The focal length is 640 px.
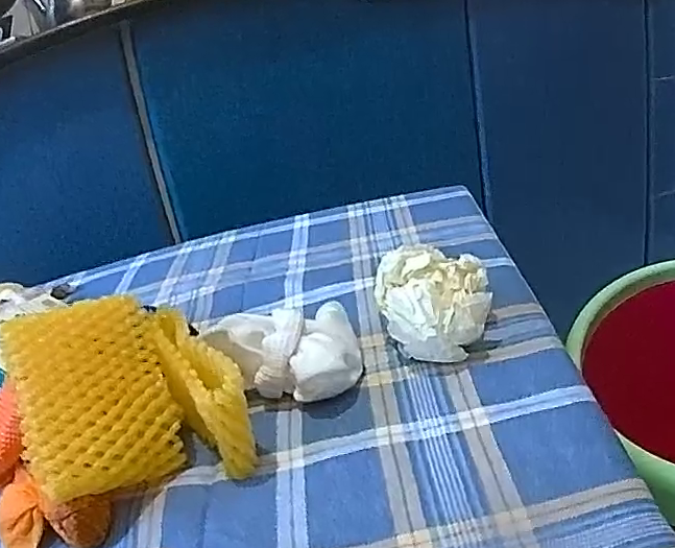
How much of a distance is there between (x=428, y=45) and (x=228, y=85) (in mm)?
284

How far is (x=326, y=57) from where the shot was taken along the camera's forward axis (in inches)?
32.15

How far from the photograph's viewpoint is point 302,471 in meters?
0.28

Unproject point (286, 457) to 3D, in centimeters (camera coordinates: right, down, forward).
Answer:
(-2.5, 8.4, 28.8)

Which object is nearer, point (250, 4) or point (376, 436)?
point (376, 436)

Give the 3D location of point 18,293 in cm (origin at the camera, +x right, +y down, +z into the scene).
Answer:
(-27.1, 0.7, 49.4)

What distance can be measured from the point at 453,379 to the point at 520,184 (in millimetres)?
756

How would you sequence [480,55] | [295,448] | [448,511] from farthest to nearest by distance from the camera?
[480,55]
[295,448]
[448,511]

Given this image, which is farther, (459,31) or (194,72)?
(459,31)

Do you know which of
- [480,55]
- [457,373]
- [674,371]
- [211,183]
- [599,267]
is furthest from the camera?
[599,267]

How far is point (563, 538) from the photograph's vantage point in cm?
20.8

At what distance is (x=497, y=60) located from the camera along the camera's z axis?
91.1cm

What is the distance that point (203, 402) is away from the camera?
263 millimetres

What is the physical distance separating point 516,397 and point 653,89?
99.0cm

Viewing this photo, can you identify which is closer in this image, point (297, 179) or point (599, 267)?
point (297, 179)

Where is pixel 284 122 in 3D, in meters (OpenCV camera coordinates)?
(-0.074, -0.198, 0.826)

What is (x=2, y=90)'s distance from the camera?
26.42 inches

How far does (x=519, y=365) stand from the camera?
1.021 feet

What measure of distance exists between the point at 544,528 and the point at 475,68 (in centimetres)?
80.5

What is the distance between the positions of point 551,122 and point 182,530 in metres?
0.91

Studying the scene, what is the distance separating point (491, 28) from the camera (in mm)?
887

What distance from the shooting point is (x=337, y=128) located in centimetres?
85.6

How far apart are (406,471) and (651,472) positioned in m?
0.11
